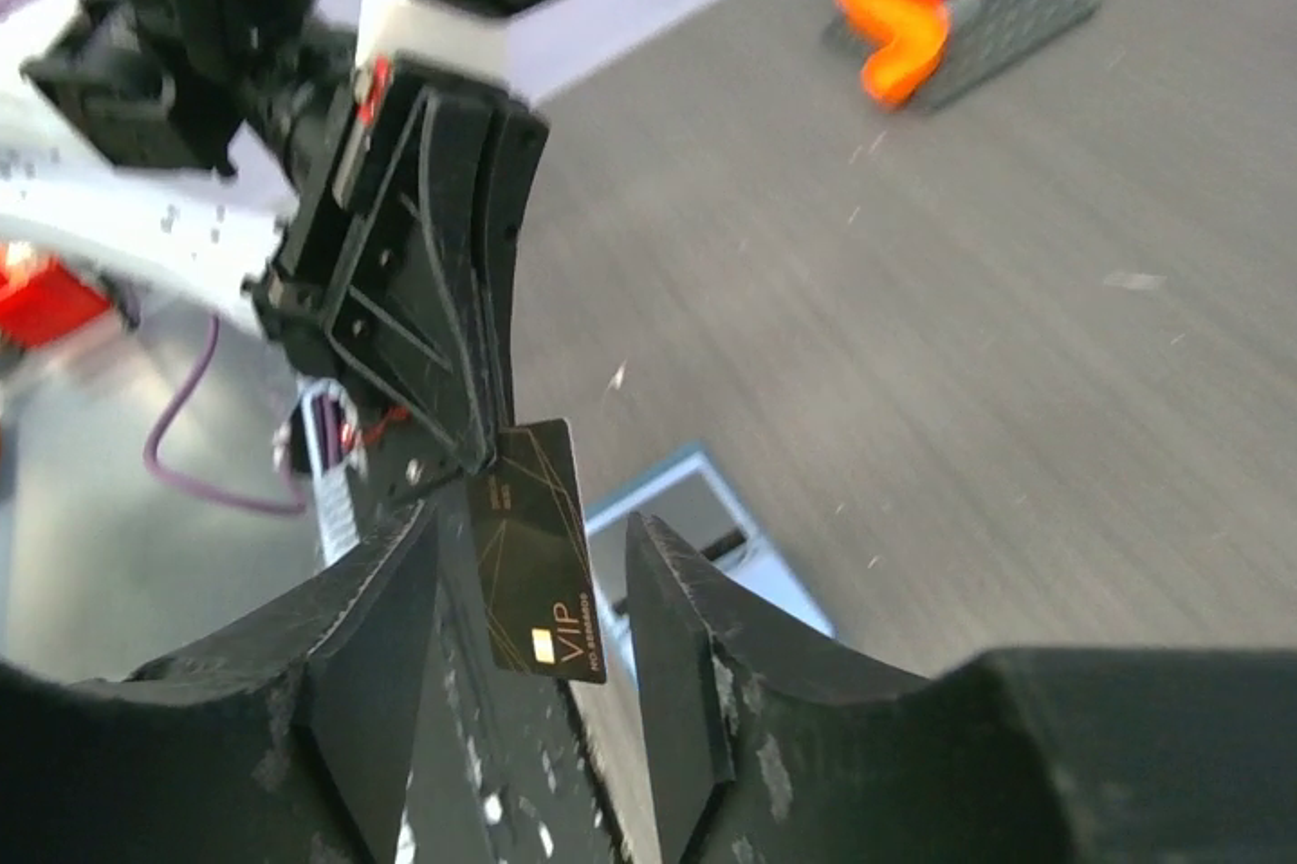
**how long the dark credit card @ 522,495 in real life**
My estimate is 0.082 m.

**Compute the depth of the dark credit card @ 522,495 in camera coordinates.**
Depth: 0.257 m.

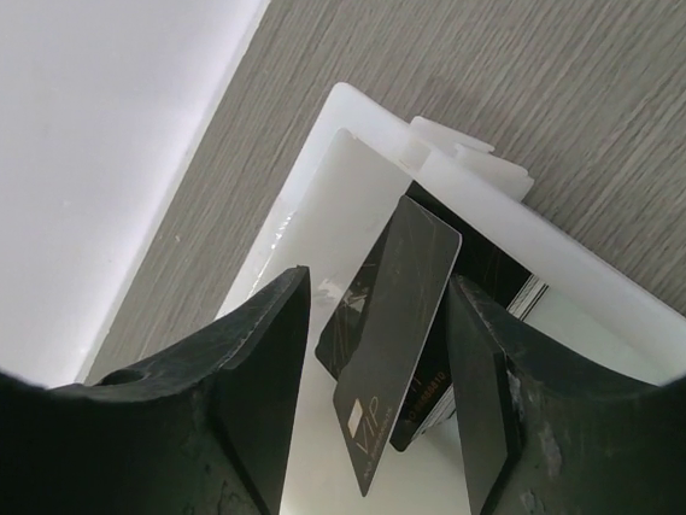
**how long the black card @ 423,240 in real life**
My estimate is 0.091 m.

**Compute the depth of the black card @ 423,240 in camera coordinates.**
Depth: 0.177 m.

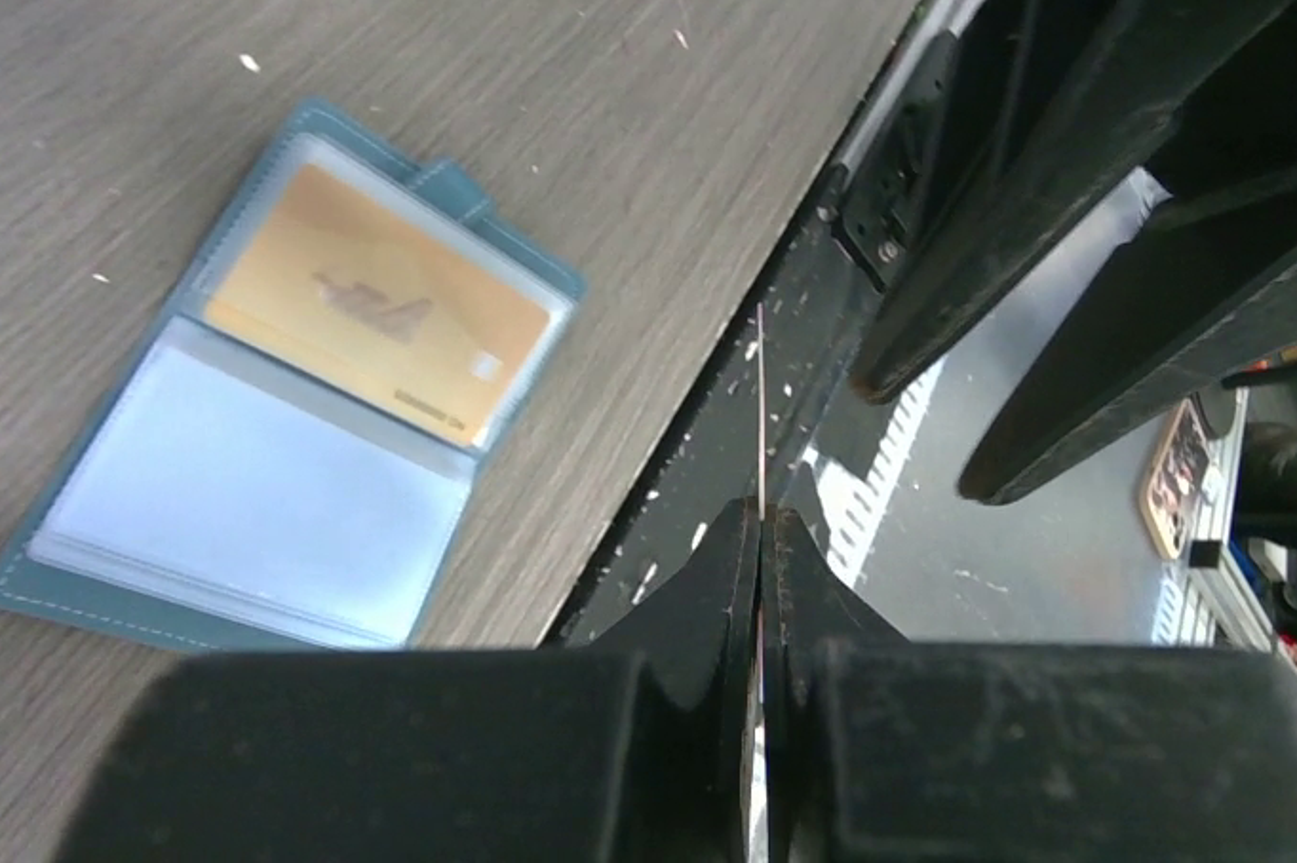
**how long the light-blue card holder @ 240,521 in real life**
My estimate is 0.159 m.

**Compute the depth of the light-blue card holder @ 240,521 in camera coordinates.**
Depth: 0.225 m.

